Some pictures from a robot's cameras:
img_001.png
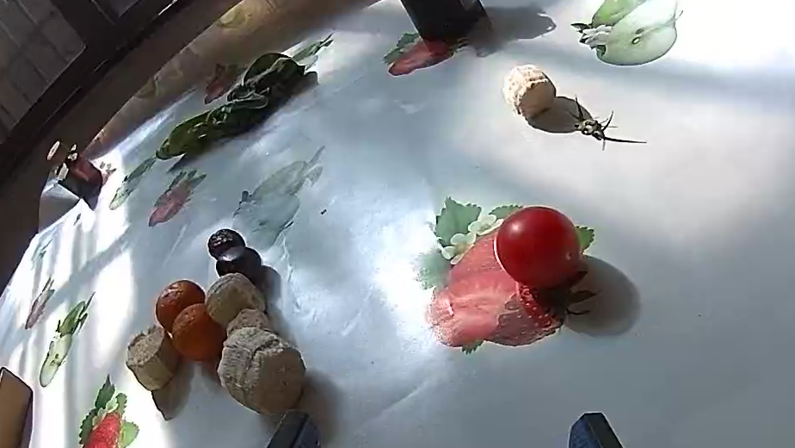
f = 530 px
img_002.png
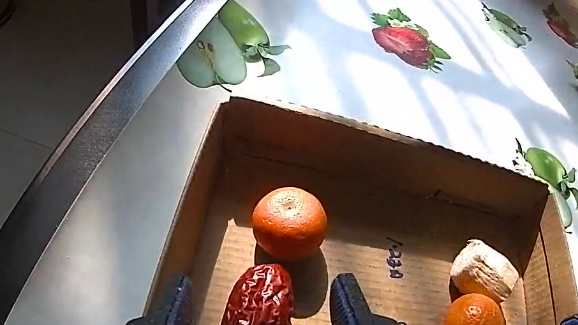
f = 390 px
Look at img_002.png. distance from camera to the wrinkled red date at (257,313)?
14.2 centimetres
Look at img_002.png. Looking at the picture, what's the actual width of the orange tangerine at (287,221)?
3.3 centimetres
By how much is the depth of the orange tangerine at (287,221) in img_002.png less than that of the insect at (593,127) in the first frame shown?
7.3 centimetres
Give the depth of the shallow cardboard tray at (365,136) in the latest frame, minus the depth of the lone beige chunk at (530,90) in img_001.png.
-6.2 centimetres
